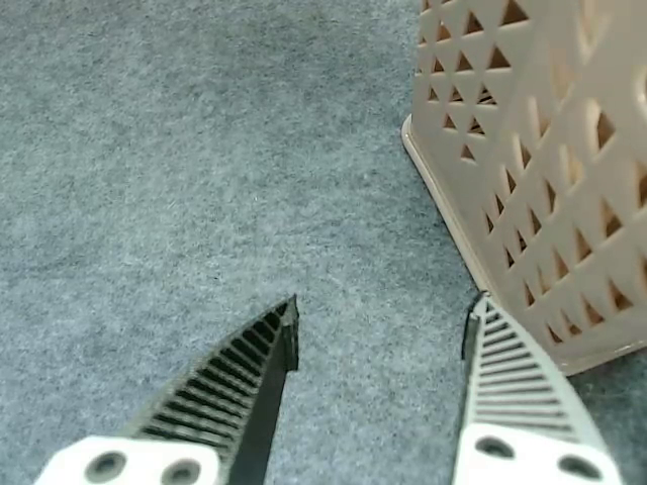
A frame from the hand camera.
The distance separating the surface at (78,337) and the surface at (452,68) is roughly 20cm.
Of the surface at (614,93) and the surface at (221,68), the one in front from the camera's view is the surface at (614,93).
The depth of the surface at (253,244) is 22cm.
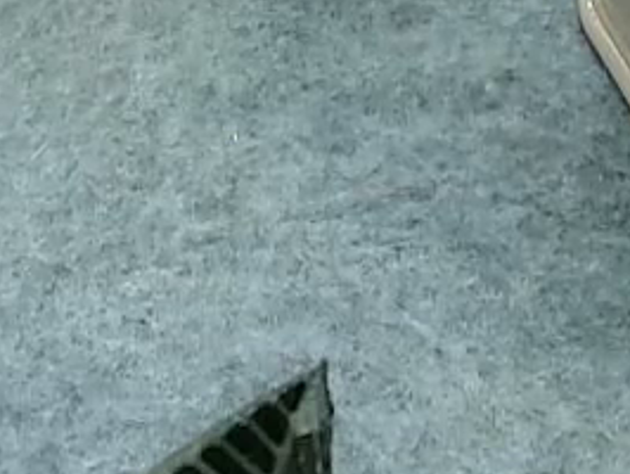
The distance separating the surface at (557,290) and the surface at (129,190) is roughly 9cm.
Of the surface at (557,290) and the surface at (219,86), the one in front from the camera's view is the surface at (557,290).
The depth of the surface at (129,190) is 23cm.
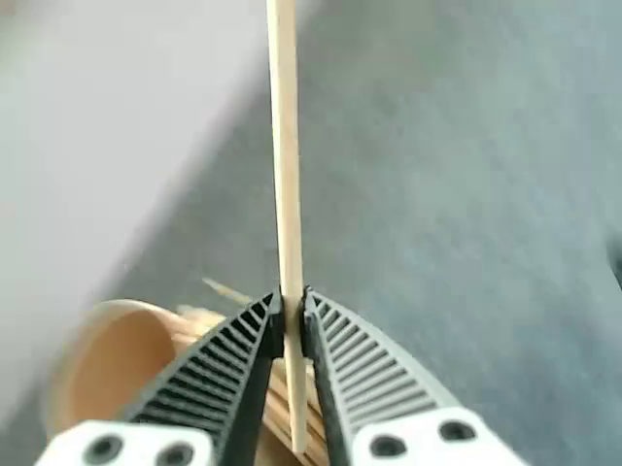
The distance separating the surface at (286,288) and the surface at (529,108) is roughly 32cm.
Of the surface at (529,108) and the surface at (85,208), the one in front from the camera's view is the surface at (529,108).
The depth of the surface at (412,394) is 9cm.
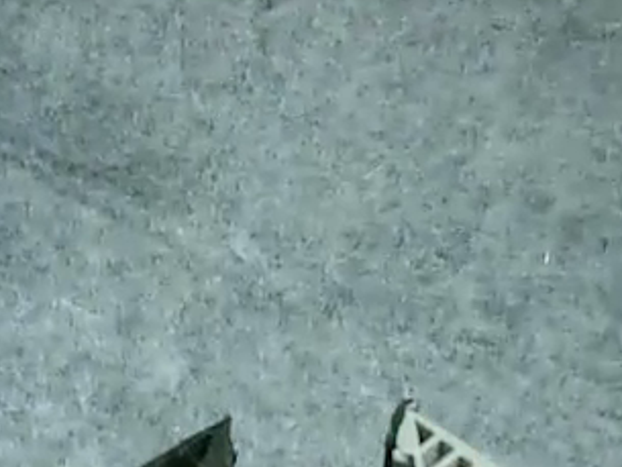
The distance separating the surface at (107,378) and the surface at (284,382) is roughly 4cm.
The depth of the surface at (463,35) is 22cm.
